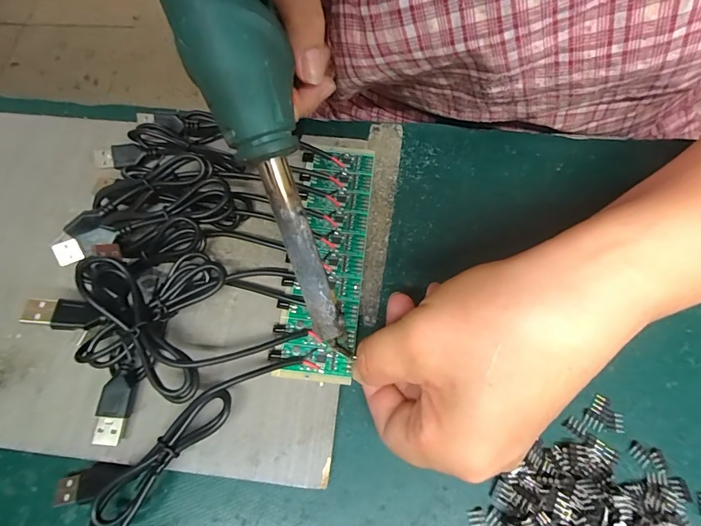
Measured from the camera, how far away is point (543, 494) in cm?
18.1

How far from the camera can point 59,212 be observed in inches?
9.52

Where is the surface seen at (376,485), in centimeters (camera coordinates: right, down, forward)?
(1.3, 11.0, 19.3)

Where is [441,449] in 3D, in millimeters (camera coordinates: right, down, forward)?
(34, 70, 147)

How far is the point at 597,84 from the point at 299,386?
0.721 ft

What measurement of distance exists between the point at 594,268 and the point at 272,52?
139 mm

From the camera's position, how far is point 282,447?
194 mm

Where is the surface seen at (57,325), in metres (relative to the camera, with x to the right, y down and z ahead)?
(-0.144, 0.031, 0.192)

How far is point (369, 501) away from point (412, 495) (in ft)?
0.070

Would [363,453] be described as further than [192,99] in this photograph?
No

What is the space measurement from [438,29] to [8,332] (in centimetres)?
27.9

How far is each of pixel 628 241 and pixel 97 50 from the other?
1673 millimetres

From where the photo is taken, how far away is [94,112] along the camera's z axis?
274mm

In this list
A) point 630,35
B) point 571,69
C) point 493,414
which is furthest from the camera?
point 571,69

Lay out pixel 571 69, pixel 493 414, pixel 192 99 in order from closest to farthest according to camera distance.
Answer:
pixel 493 414
pixel 571 69
pixel 192 99

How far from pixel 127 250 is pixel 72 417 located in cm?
9.0

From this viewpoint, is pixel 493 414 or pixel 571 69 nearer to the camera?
pixel 493 414

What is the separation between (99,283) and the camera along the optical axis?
0.194 meters

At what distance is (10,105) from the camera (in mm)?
278

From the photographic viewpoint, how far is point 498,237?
0.235m

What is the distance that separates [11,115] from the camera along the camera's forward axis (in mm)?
269

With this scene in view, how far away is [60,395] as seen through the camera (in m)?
0.205
